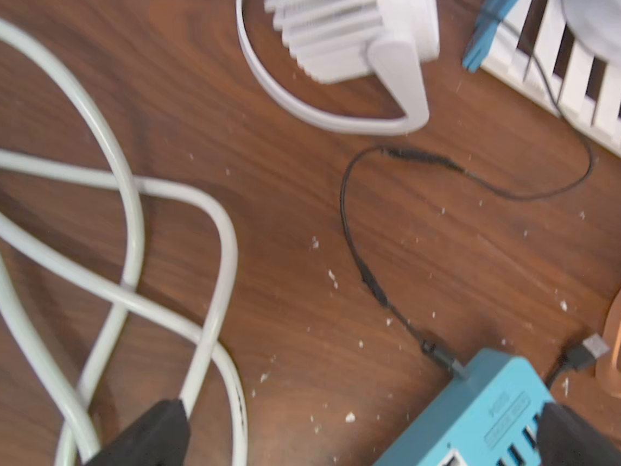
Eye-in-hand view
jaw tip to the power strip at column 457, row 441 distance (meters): 0.13
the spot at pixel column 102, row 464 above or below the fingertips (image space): below
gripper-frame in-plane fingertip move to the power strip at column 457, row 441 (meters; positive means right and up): [0.05, -0.11]
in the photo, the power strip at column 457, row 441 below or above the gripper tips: below
